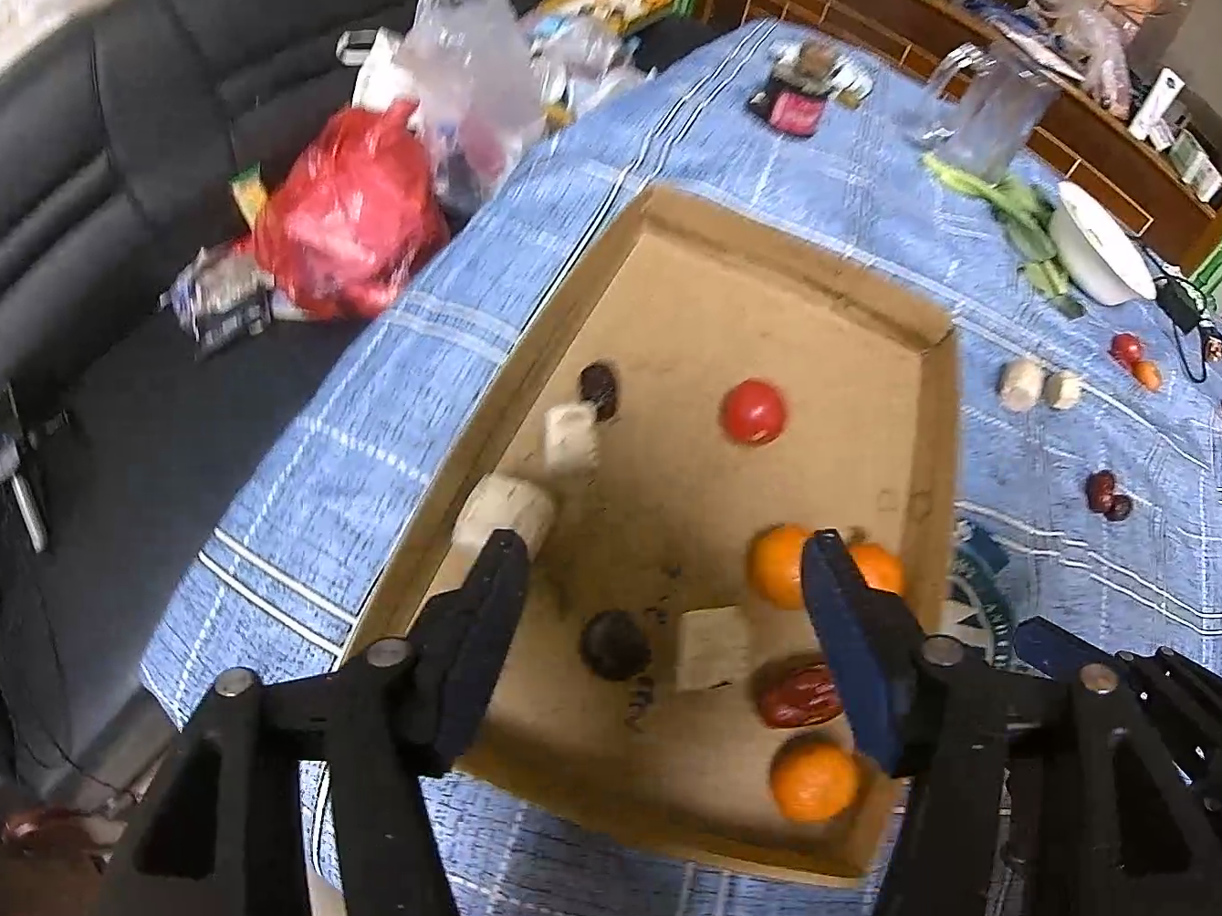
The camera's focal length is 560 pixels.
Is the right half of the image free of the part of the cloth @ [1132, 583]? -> No
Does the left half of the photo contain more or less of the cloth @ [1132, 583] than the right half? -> Less
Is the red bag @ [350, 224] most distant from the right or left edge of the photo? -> Right
